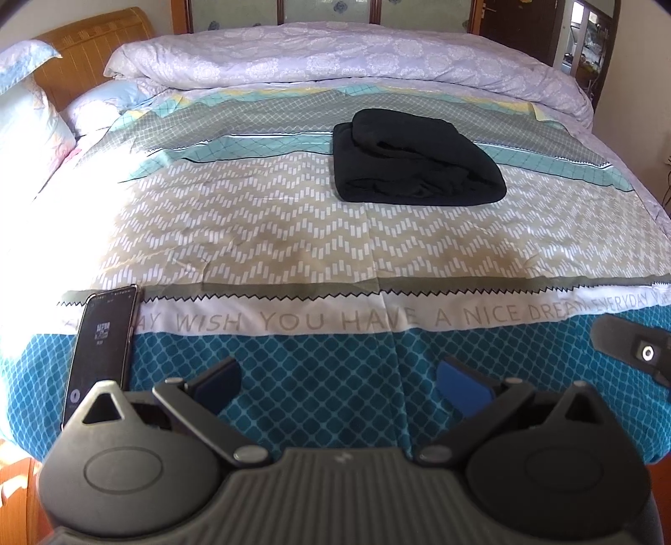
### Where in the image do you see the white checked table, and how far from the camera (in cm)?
I don't see the white checked table anywhere in the frame.

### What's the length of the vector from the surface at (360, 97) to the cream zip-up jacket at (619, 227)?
There isn't a cream zip-up jacket in this view.

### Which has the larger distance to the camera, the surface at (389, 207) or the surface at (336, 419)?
The surface at (389, 207).

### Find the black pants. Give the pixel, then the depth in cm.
(417, 161), 34.1 cm

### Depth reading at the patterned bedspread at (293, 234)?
32.2 cm.

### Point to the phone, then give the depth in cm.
(100, 335), 21.9 cm

